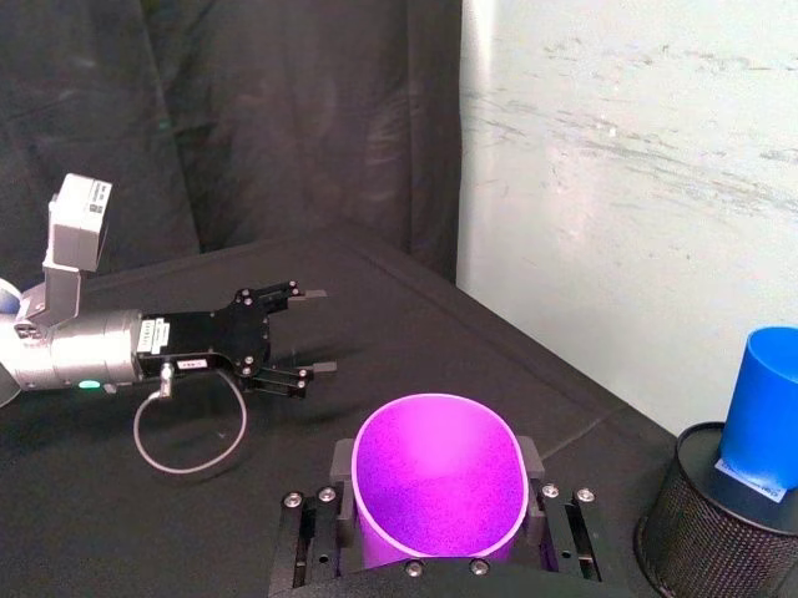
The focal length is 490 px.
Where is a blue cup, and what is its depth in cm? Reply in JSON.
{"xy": [761, 432], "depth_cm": 27.4}
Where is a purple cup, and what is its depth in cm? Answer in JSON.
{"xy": [439, 474], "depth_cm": 16.5}
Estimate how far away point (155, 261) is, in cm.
77.1
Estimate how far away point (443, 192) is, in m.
0.971
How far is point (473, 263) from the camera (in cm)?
113.4
